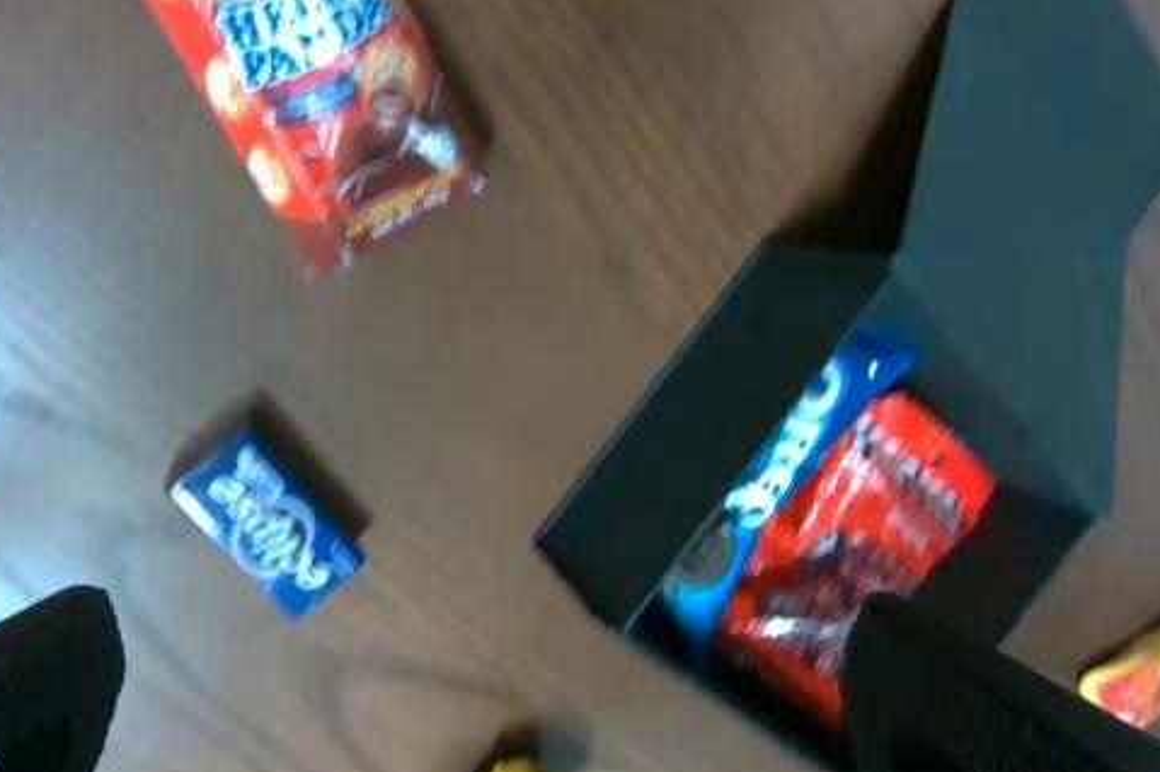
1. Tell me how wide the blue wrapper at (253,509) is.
Approximately 3.6 centimetres.
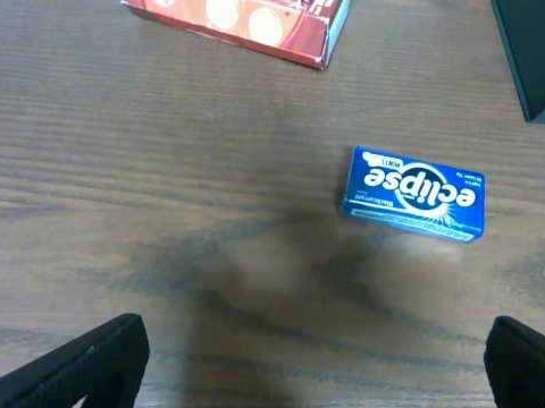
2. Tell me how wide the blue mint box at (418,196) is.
Approximately 3.9 centimetres.
